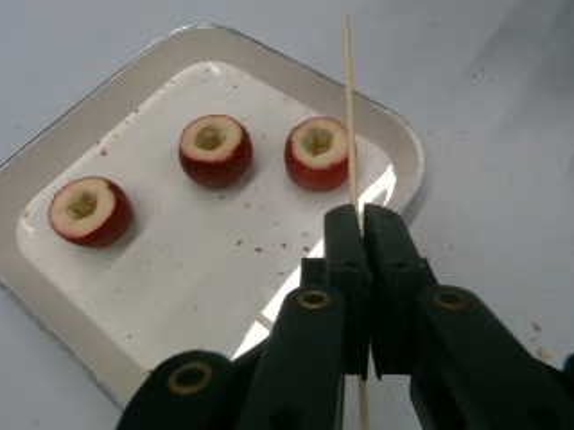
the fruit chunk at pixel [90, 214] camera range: 161 mm
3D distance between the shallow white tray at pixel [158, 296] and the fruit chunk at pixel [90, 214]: 46 mm
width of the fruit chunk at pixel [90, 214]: 30 mm
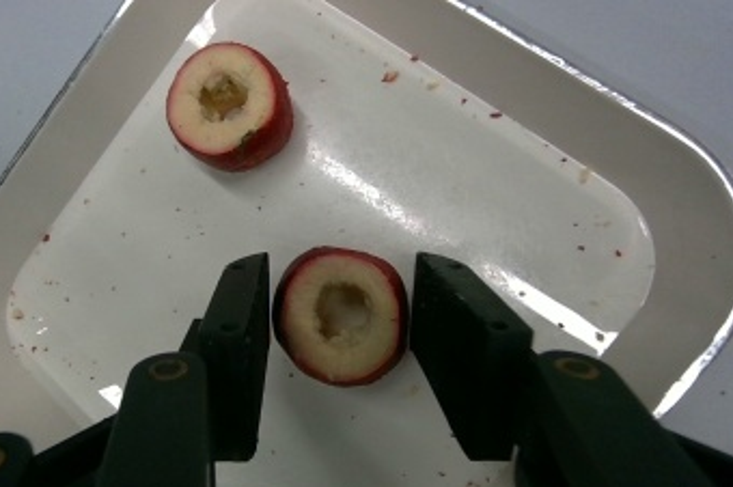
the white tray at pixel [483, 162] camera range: 113 mm
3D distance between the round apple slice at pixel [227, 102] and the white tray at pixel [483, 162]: 64 mm
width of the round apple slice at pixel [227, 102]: 30 mm
